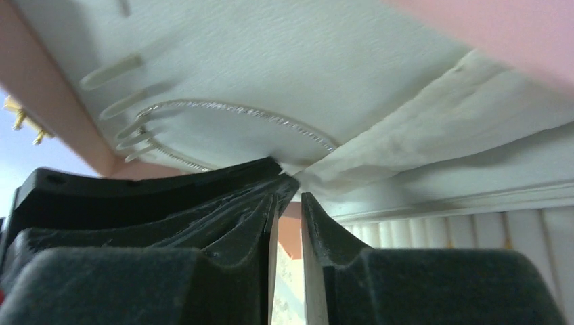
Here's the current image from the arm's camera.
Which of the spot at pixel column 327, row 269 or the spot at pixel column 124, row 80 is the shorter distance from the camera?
The spot at pixel column 327, row 269
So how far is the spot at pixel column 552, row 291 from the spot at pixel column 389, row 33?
10.7 cm
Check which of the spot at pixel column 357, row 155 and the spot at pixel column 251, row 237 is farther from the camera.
The spot at pixel column 357, row 155
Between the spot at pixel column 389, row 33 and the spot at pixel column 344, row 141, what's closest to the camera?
The spot at pixel column 389, row 33
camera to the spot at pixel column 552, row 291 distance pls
10.2 cm
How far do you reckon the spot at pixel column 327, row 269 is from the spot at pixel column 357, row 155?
9.2 cm
